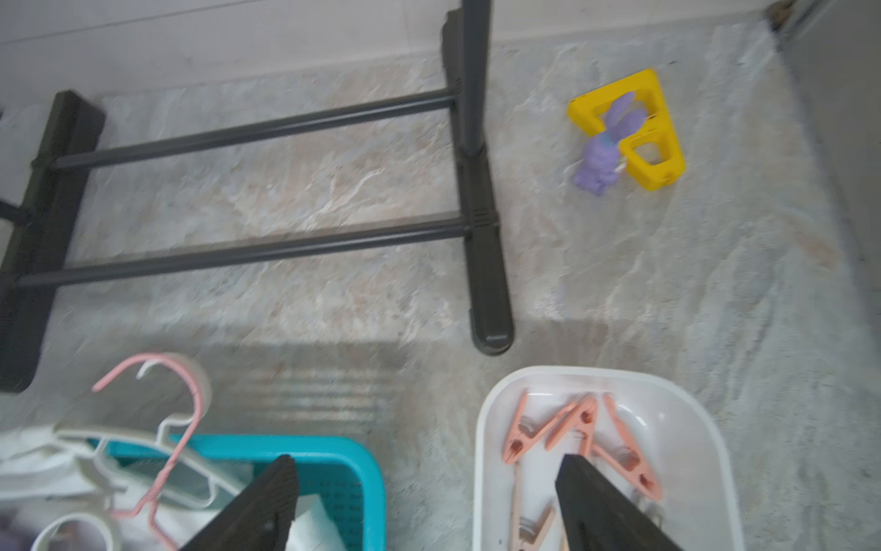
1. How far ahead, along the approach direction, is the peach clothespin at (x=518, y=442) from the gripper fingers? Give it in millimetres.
Close to 127 mm.
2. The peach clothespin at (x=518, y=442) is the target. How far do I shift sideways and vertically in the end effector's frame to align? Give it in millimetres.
The in-plane displacement from the gripper axis to the peach clothespin at (x=518, y=442) amounts to 80 mm right and 146 mm down.
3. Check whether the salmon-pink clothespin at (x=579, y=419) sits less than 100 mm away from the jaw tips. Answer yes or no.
No.
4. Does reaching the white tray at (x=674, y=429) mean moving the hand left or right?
Looks like right.
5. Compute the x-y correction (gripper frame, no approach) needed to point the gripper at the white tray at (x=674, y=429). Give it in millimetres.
The in-plane displacement from the gripper axis to the white tray at (x=674, y=429) amounts to 191 mm right and 107 mm down.
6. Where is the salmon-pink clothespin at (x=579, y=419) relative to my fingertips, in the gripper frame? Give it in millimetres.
The hand-frame displacement from the fingertips to the salmon-pink clothespin at (x=579, y=419) is 130 mm right, 123 mm down and 130 mm forward.
